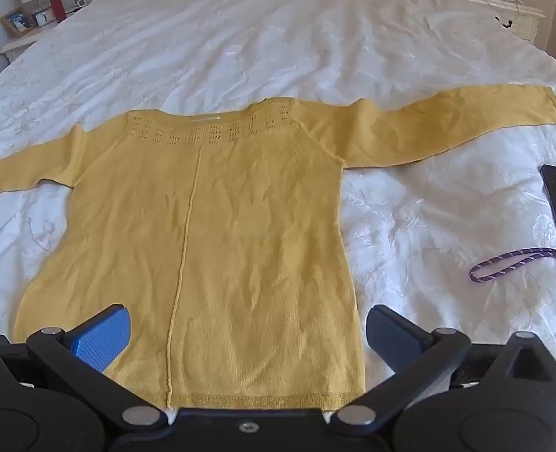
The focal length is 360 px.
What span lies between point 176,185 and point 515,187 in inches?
17.56

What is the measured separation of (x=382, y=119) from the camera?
1.747 feet

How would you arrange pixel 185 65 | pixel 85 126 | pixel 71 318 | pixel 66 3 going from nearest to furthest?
pixel 71 318, pixel 85 126, pixel 185 65, pixel 66 3

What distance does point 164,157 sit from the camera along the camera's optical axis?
522 mm

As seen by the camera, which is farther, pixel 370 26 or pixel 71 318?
pixel 370 26

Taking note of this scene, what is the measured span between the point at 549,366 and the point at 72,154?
0.634 meters

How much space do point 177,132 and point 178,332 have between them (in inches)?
13.35

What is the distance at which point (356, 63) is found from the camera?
67.4 centimetres

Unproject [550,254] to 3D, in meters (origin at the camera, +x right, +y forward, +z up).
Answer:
(0.296, 0.311, -0.030)

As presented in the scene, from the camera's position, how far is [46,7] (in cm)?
137.1

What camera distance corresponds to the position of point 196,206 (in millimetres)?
451

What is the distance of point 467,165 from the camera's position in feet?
1.407

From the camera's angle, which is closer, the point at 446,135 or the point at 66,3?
the point at 446,135

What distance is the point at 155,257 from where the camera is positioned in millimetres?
407

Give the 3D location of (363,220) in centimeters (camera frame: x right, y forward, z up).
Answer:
(9.9, 41.6, 0.7)

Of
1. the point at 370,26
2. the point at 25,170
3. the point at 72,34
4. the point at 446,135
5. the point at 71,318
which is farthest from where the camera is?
the point at 72,34

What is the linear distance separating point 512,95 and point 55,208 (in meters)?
0.717

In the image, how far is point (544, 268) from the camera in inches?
12.05

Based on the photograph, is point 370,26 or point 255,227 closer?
point 255,227

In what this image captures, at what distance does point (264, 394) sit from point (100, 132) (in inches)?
20.05

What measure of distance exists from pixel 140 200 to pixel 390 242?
0.325 meters

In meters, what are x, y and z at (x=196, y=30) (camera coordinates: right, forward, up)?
(-0.208, 0.853, 0.523)

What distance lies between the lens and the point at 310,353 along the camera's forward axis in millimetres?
326
